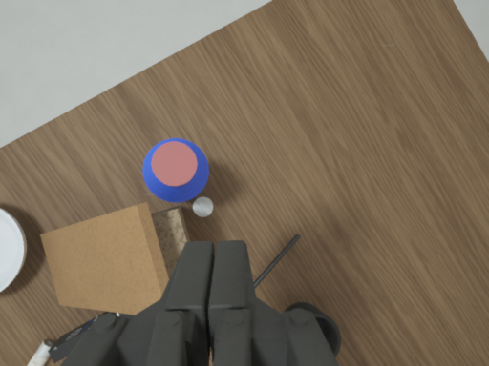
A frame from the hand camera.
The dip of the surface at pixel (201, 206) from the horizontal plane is 0°.
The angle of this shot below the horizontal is 79°.
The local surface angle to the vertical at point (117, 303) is 39°.
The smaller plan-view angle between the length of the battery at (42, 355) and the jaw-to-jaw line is 58°.
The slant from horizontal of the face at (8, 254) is 0°.
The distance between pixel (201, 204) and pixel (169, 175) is 17 centimeters.
